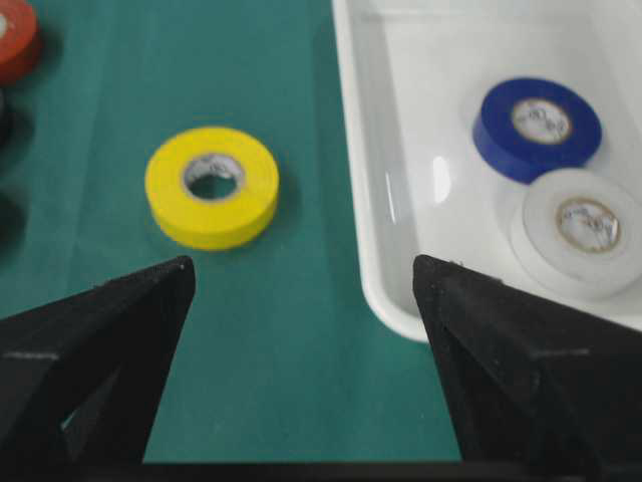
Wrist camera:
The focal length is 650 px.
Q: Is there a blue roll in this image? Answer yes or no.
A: yes
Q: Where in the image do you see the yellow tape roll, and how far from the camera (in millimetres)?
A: (211, 186), 373 millimetres
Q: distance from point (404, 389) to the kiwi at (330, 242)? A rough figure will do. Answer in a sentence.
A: There isn't a kiwi in this view.
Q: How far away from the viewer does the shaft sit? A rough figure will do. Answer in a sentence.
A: I can't tell, because I don't see any shaft.
